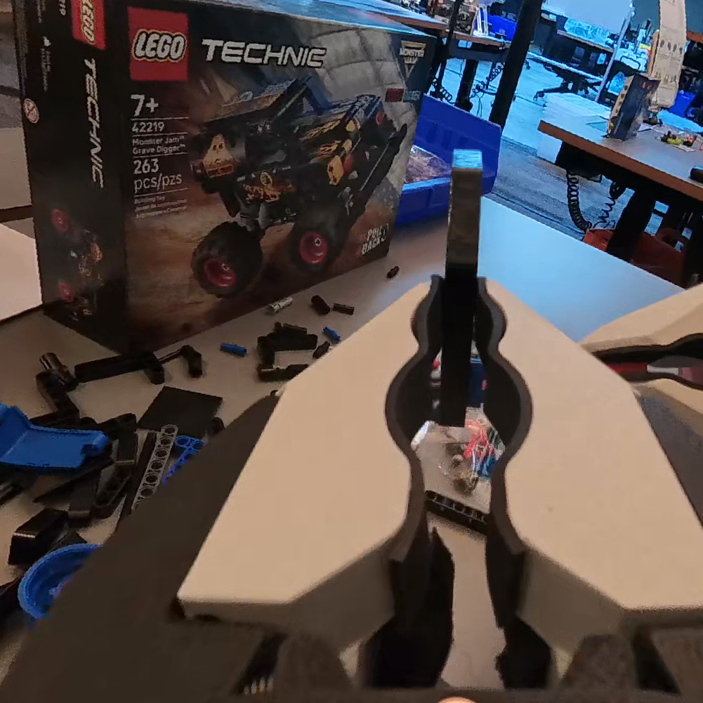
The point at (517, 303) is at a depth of 11.7 cm.
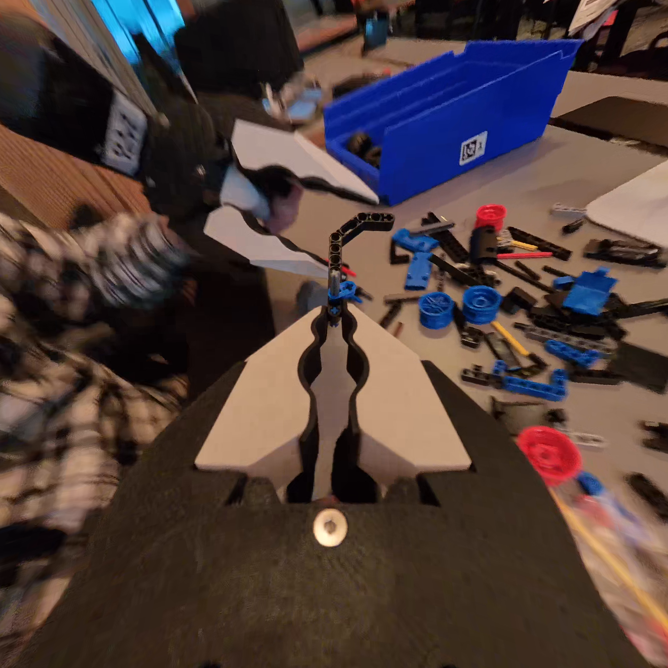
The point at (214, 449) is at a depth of 6.6 cm.
